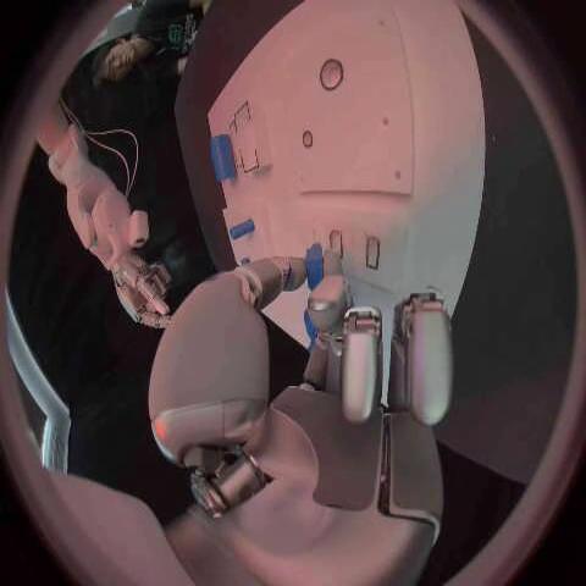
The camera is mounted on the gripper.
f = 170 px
Query: Tell me whether point x=236, y=213 is closer to the camera than point x=365, y=260. Reply YES or NO.
Result: NO
Query: Point x=366, y=153 closer than point x=311, y=162? Reply YES or NO.
Result: YES
Query: I need to know: is point x=261, y=249 nearer the camera than point x=396, y=200 is? Reply YES or NO.
Result: NO
Query: How far away does point x=419, y=188 sit from the point where this was shot? Roughly is fine. Spell it out.
Result: Nine centimetres
Query: What is the Euclidean distance between point x=396, y=200 and point x=261, y=249? Roughly is fine. Spell it out.
Result: Twenty-one centimetres
